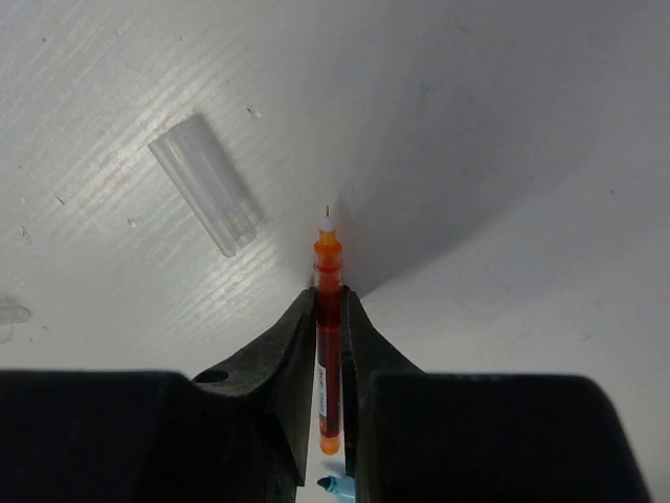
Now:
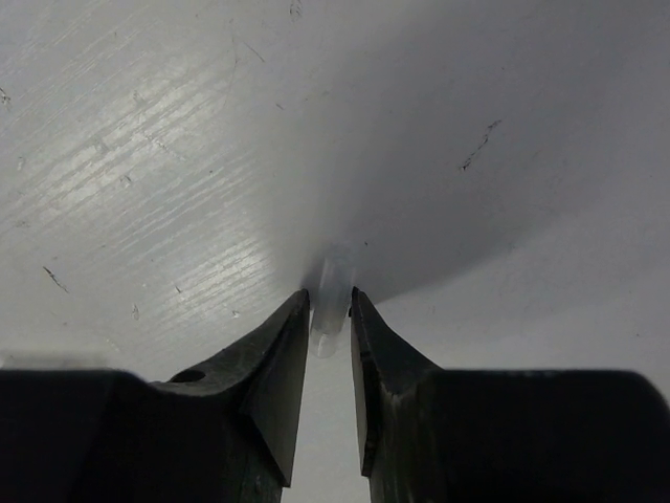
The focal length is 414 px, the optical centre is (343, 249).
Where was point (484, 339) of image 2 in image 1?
[421, 220]
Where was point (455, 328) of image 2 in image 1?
[383, 209]
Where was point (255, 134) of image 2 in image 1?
out of view
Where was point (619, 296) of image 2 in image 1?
[575, 141]
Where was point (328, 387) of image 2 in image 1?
[258, 302]
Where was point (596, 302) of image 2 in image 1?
[547, 153]
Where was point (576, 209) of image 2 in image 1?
[492, 23]
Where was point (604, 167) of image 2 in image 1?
out of view
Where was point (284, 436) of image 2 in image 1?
on the gripper
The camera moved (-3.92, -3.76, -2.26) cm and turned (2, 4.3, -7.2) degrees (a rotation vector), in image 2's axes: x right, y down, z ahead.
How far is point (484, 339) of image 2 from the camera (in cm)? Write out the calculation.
Same point in image 1: (421, 220)
Lens distortion: small
Corrected for the turn = (421, 220) rotated by (-2, -4.3, 7.2) degrees = (391, 243)
Shift in y = 243 - 339 = -96 px
Pixels from centre = 243 - 249 = -6 px
Depth = (focal length * move down - pixels from centre * move ahead) / shift = (414 * (-3.76) - (-6) * (-2.26)) / (-96) = (-1556.64 - 13.56) / (-96) = -1570.2 / (-96) = 16.4 cm
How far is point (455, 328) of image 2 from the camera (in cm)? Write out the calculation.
Same point in image 1: (383, 209)
Lens distortion: small
Corrected for the turn = (383, 209) rotated by (-2, -4.3, 7.2) degrees = (356, 227)
Shift in y = 227 - 328 = -101 px
Pixels from centre = 227 - 249 = -22 px
Depth = (focal length * move down - pixels from centre * move ahead) / shift = (414 * (-3.76) - (-22) * (-2.26)) / (-101) = (-1556.64 - 49.72) / (-101) = -1606.36 / (-101) = 15.9 cm
